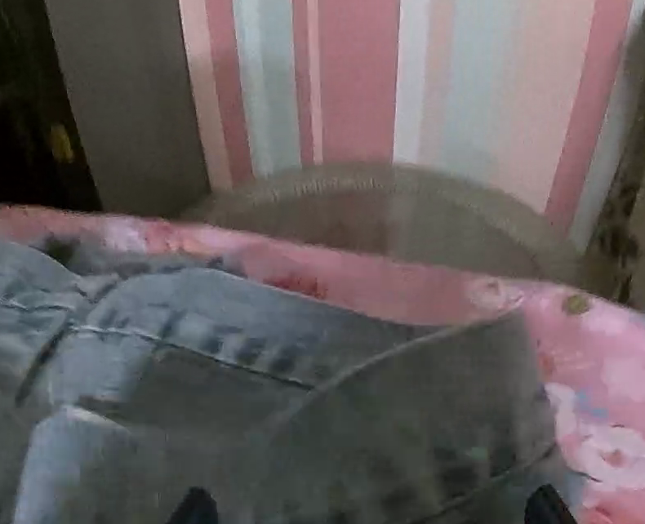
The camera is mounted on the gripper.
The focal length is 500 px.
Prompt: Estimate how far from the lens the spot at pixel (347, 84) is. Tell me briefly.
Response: Relative to the camera, the spot at pixel (347, 84) sits at a depth of 70.8 cm.

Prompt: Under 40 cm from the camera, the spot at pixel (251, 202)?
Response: No.

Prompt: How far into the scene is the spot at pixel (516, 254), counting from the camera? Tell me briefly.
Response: From where the picture was taken, the spot at pixel (516, 254) is about 62.8 cm away.

